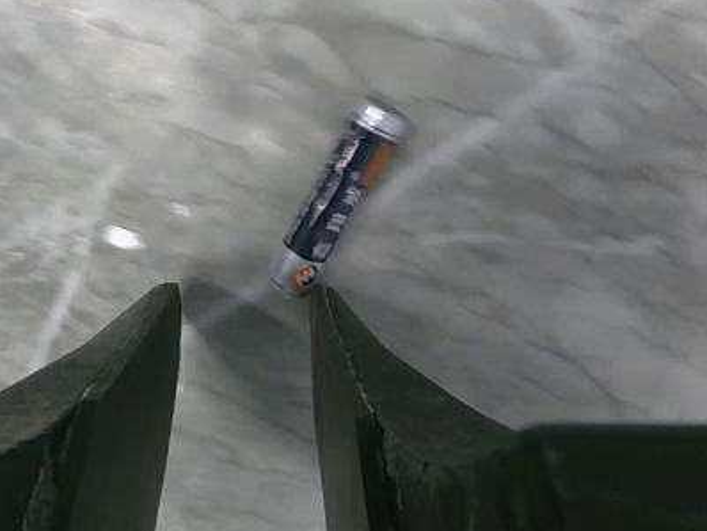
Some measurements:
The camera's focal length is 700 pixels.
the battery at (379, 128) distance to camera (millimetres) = 135
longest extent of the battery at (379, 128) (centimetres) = 4.4
